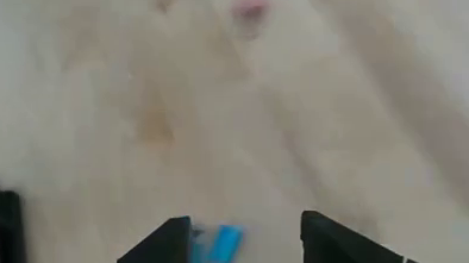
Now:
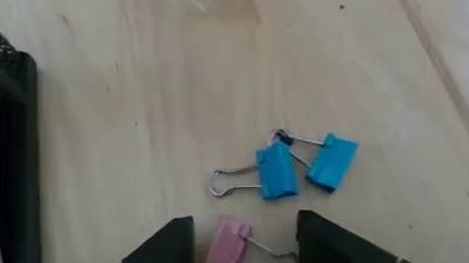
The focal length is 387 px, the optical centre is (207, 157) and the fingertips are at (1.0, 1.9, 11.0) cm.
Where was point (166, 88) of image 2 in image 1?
[112, 200]
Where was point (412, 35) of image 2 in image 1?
[281, 136]
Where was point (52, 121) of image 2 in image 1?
[35, 236]
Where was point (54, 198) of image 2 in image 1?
out of view
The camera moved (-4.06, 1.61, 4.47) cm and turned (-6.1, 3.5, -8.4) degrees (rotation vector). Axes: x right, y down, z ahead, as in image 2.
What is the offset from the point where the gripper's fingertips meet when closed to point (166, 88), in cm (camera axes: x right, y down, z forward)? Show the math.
Match in image 1: (112, 200)
Lens distortion: small
Without the rotation = (112, 200) rotated by (6.1, -3.5, 8.4) degrees = (85, 143)
Parallax in x = 85 - 166 = -81 px
Pixels from centre = 85 - 207 = -122 px
Depth = (focal length · move right - pixels from centre · move ahead) / parallax = (387 · (-4.06) - (-122) · 4.47) / (-81) = (-1571.22 - (-545.34)) / (-81) = -1025.88 / (-81) = 12.7 cm
Right of the camera = (x - centre x) · depth / focal length = (166 - 207) · 12.7 / 387 = -1.3 cm
Down from the camera = (y - centre y) · depth / focal length = (88 - 157) · 12.7 / 387 = -2.3 cm
From the fingertips = (right, down, depth) - fingertips = (-1.3, -2.3, 12.7) - (1.0, 1.9, 11.0) = (-2.3, -4.2, 1.7) cm
Between the fingers? no
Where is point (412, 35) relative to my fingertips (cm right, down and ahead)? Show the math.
Match in image 1: (281, 136)
Lens distortion: small
Without the rotation = (281, 136) rotated by (6.1, -3.5, 8.4) degrees = (263, 104)
Parallax in x = 263 - 412 = -149 px
Pixels from centre = 263 - 207 = 56 px
Depth = (focal length · move right - pixels from centre · move ahead) / parallax = (387 · (-4.06) - 56 · 4.47) / (-149) = (-1571.22 - 250.32) / (-149) = -1821.54 / (-149) = 12.2 cm
Right of the camera = (x - centre x) · depth / focal length = (412 - 207) · 12.2 / 387 = 6.5 cm
Down from the camera = (y - centre y) · depth / focal length = (35 - 157) · 12.2 / 387 = -3.8 cm
From the fingertips = (right, down, depth) - fingertips = (6.5, -3.8, 12.2) - (1.0, 1.9, 11.0) = (5.5, -5.7, 1.2) cm
Between the fingers? no
